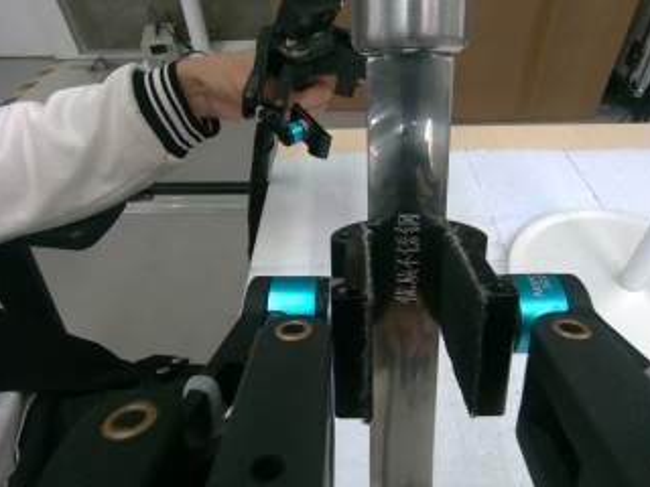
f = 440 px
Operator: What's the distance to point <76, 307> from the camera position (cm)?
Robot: It's 125.1 cm away.
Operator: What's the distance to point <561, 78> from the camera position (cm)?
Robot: It's 192.5 cm away.
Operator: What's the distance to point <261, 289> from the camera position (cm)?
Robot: It's 8.8 cm away.
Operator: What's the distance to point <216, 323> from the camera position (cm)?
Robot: It's 117.4 cm away.
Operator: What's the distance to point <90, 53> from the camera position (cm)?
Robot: It's 264.6 cm away.
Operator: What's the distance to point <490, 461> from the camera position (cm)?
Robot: It's 27.8 cm away.
